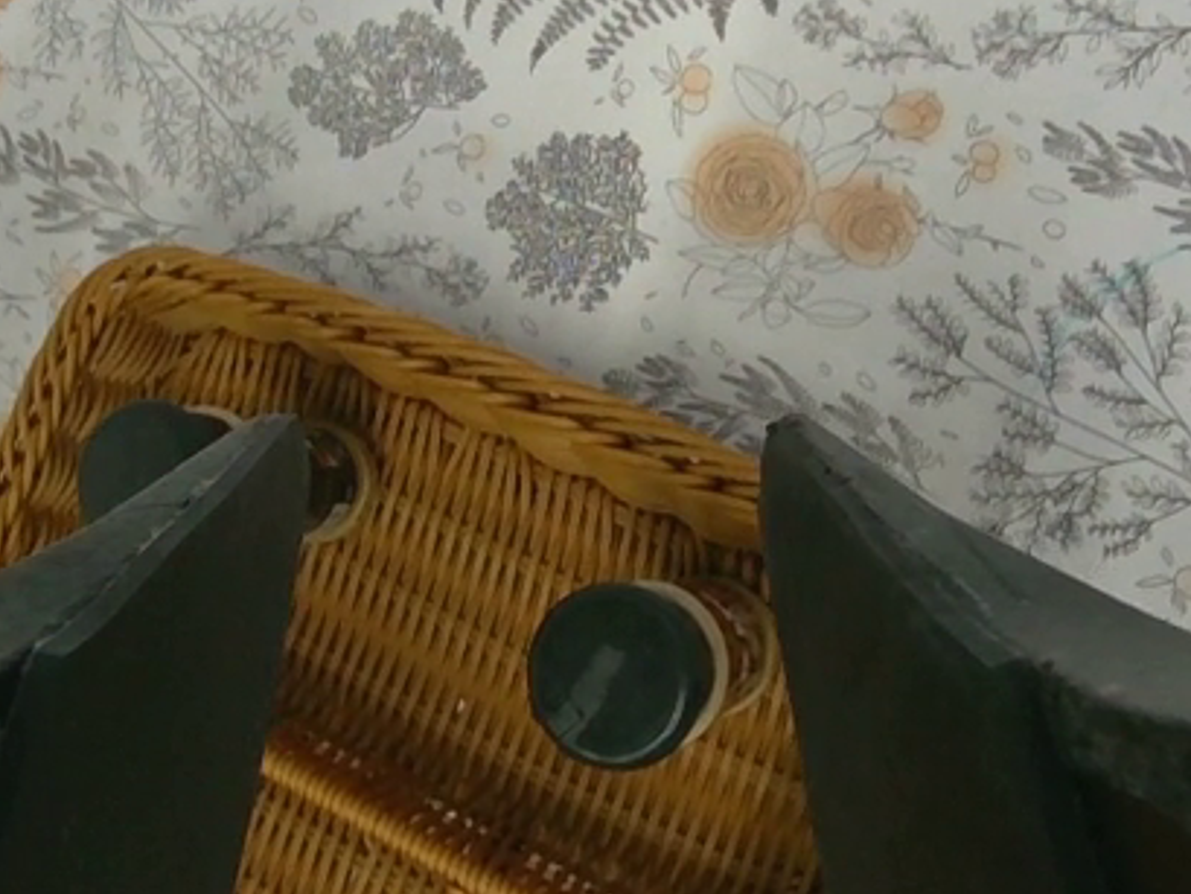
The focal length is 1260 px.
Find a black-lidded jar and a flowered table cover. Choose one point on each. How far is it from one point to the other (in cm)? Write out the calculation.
Black-lidded jar: pixel (653, 656), depth ≈ 27.9 cm
Flowered table cover: pixel (1090, 117), depth ≈ 39.6 cm
Gap across the image ≈ 20.1 cm
Depth gap = 39.6 - 27.9 = 11.7 cm
Total distance = √(gap across the image² + depth gap²) = √(20.1² + 11.7²) = 23.3 cm
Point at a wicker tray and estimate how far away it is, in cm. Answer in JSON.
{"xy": [441, 845], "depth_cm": 34.0}
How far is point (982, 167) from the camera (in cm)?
40.1
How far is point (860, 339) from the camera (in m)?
0.399
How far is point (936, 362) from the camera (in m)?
0.391
